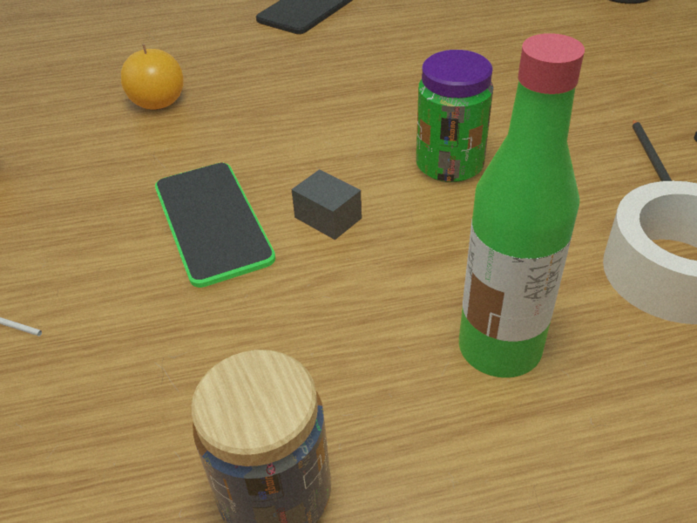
(1) Estimate depth: point (649, 247). Tell me briefly.
Solution: 0.504 m or so.
(2) Looking at this photo, would you say the bottle located at (524, 217) is nearer to the camera than the jar located at (453, 115)? (yes/no)
Solution: Yes
(3) What distance is the block located at (327, 204) from the camera at? Tell me briefly.
Solution: About 0.579 m from the camera.
(4) i need the depth for the phone located at (213, 225)
Tell me briefly.
Solution: Roughly 0.601 m from the viewpoint.
(5) What's the distance from my viewpoint to point (31, 179)? Tell me briefly.
Solution: Point (31, 179) sits about 0.671 m away.
(6) What distance separates point (126, 228) from the camera? Tell me briefly.
Solution: 0.615 m or so.
